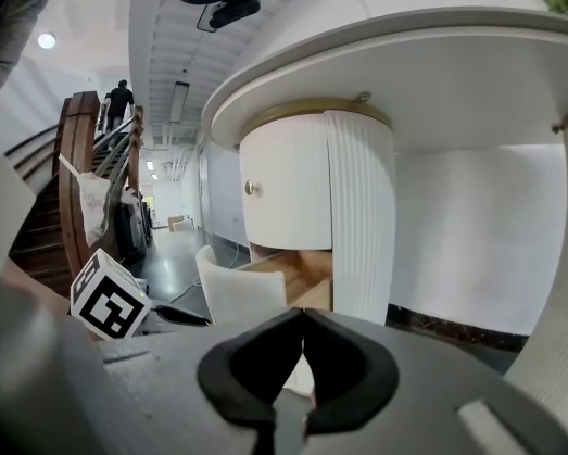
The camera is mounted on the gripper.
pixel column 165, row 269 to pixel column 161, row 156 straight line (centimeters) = 462.4
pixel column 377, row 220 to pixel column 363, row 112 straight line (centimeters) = 19.6
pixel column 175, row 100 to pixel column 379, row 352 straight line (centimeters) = 327.9
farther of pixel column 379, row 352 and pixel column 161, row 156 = pixel column 161, row 156
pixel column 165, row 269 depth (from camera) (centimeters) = 155.3
